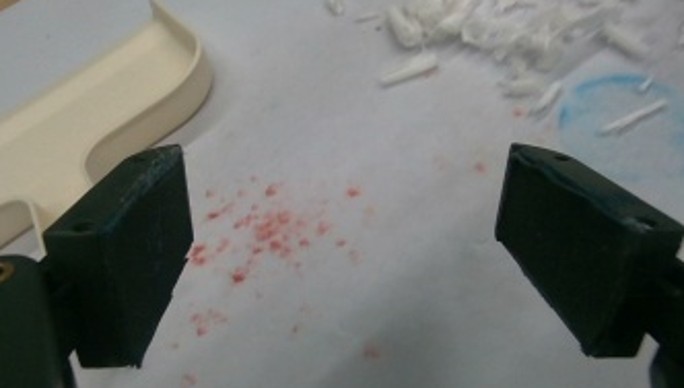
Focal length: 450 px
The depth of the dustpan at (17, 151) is 22.1 centimetres.
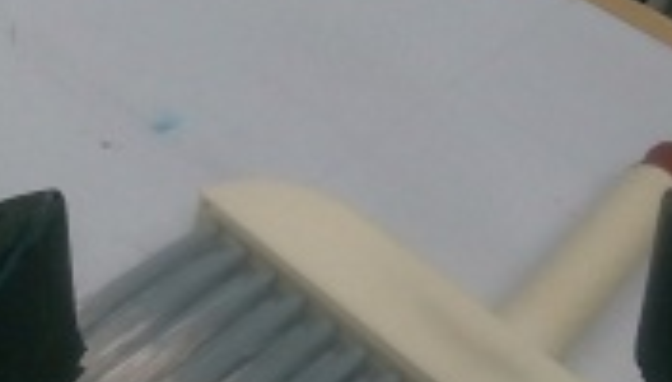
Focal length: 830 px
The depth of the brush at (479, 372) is 19.9 centimetres.
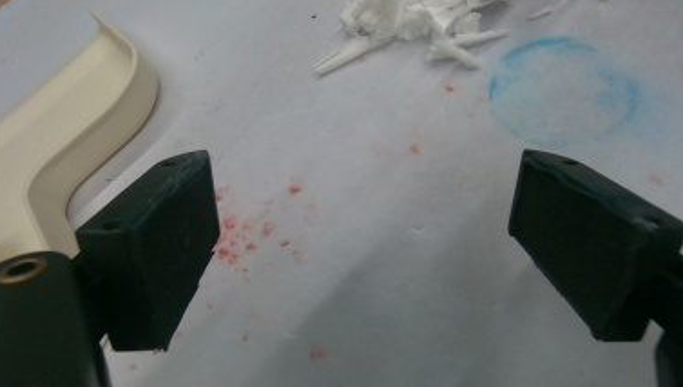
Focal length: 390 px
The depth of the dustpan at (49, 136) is 20.5 centimetres.
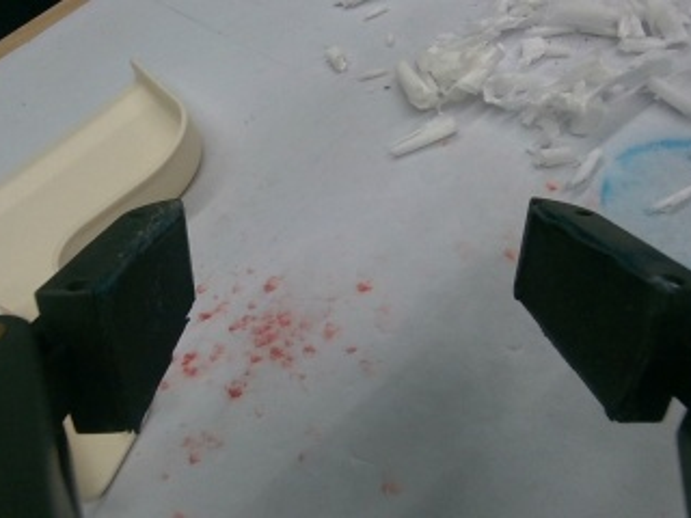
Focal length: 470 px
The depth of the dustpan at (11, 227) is 21.1 centimetres.
